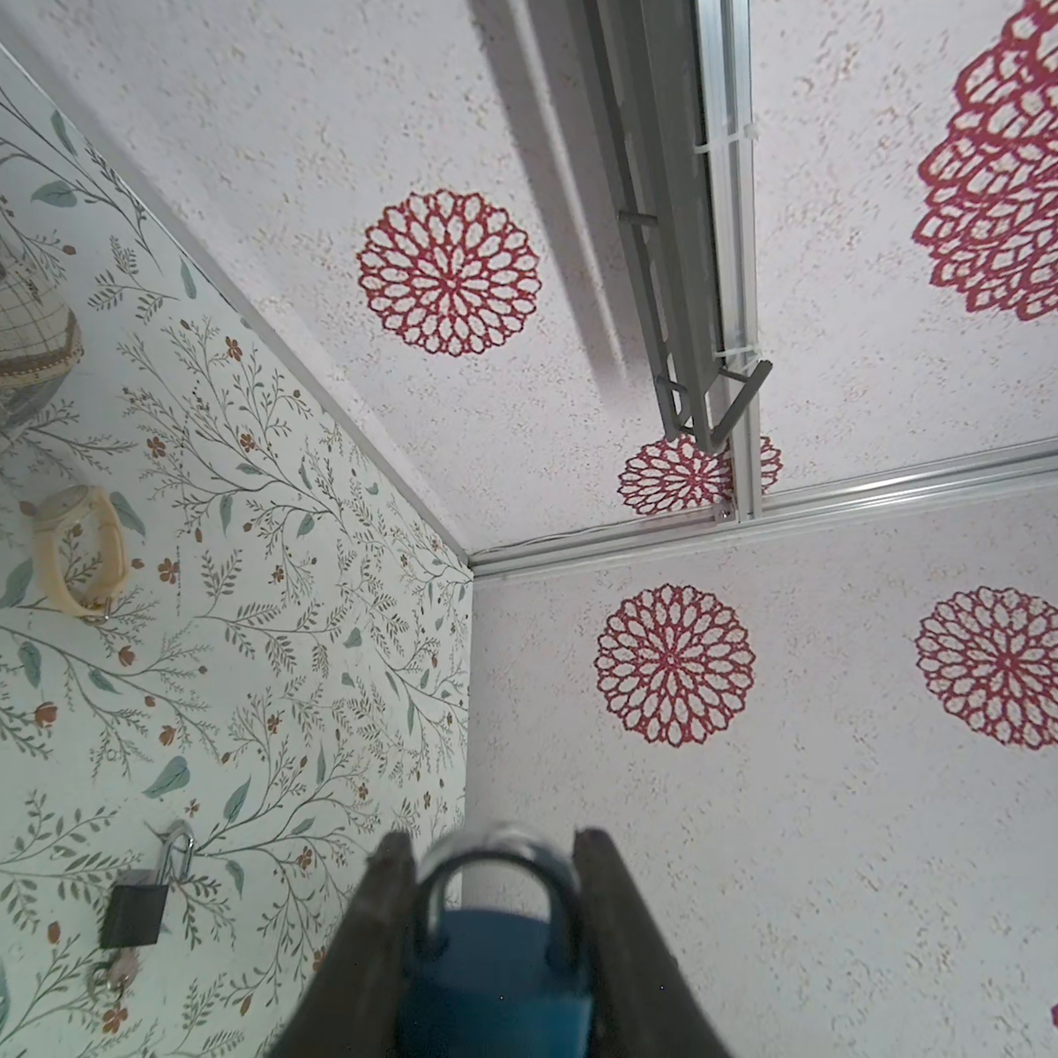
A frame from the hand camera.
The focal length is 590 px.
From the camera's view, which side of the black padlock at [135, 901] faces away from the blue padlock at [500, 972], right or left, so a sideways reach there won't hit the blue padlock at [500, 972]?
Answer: left
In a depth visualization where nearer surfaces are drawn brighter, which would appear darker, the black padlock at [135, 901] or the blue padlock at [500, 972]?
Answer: the black padlock
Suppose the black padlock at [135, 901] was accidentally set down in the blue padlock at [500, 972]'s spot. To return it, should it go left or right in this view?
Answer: left
